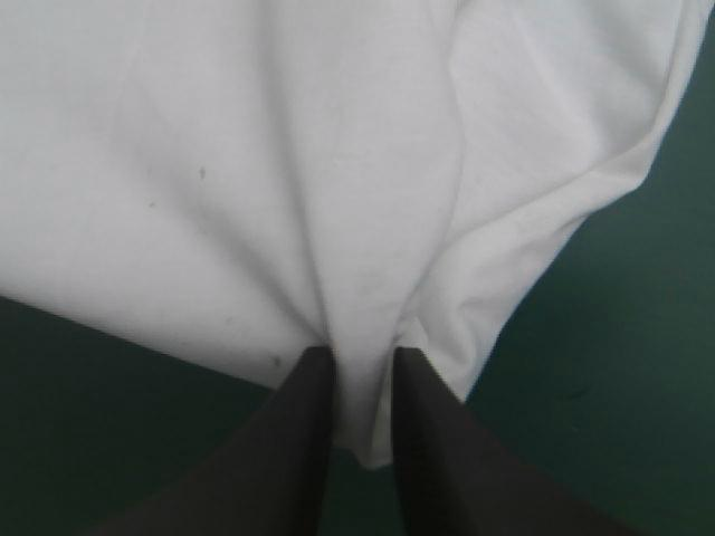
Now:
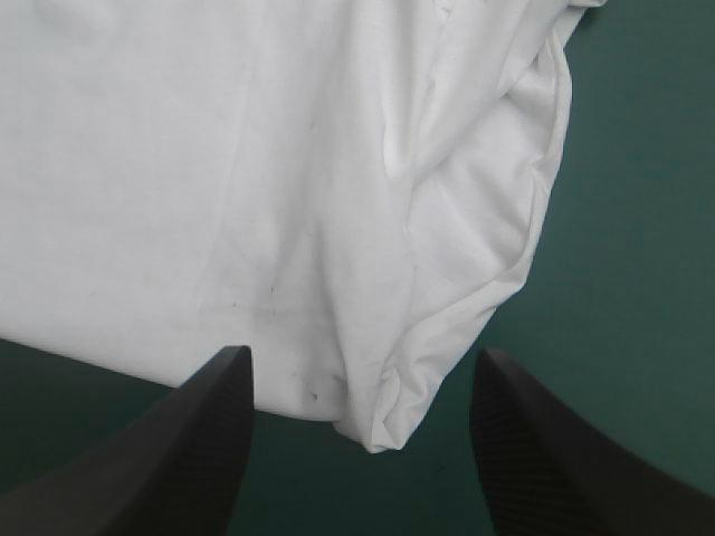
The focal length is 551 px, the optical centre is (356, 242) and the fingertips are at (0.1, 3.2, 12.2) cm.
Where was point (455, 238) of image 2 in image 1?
[530, 96]
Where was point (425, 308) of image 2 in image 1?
[472, 215]
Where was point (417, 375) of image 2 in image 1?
[456, 325]
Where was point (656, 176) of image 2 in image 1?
out of view
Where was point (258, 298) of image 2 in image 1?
[182, 190]
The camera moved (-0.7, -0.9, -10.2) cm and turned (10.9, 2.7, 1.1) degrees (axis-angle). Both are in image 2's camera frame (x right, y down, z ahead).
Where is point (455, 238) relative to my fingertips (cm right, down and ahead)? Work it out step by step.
Match in image 1: (530, 96)
Lens distortion: small
Without the rotation = (530, 96) rotated by (-10.9, -2.7, -1.1) degrees = (495, 202)
Shift in x = 495 - 455 = 40 px
Pixels from centre = 495 - 356 = 139 px
Depth = (focal length * move right - pixels from centre * move ahead) / shift = (551 * (-0.7) - 139 * (-10.2)) / 40 = (-385.7 - (-1417.8)) / 40 = 1032.1 / 40 = 25.8 cm
Right of the camera = (x - centre x) * depth / focal length = (455 - 356) * 25.8 / 551 = 4.6 cm
Down from the camera = (y - centre y) * depth / focal length = (238 - 242) * 25.8 / 551 = -0.2 cm
From the fingertips = (right, down, depth) - fingertips = (4.6, -0.2, 25.8) - (0.1, 3.2, 12.2) = (4.5, -3.4, 13.6) cm
Would closing now pinch that exact spot? no
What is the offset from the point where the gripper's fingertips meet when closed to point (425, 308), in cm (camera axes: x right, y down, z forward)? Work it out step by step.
Match in image 1: (472, 215)
Lens distortion: small
Without the rotation = (472, 215) rotated by (-10.9, -2.7, -1.1) degrees = (446, 318)
Shift in x = 446 - 425 = 21 px
Pixels from centre = 446 - 356 = 90 px
Depth = (focal length * move right - pixels from centre * move ahead) / shift = (551 * (-0.7) - 90 * (-10.2)) / 21 = (-385.7 - (-918)) / 21 = 532.3 / 21 = 25.3 cm
Right of the camera = (x - centre x) * depth / focal length = (425 - 356) * 25.3 / 551 = 3.2 cm
Down from the camera = (y - centre y) * depth / focal length = (308 - 242) * 25.3 / 551 = 3.0 cm
From the fingertips = (right, down, depth) - fingertips = (3.2, 3.0, 25.3) - (0.1, 3.2, 12.2) = (3.1, -0.2, 13.1) cm
Would closing now pinch that exact spot? no
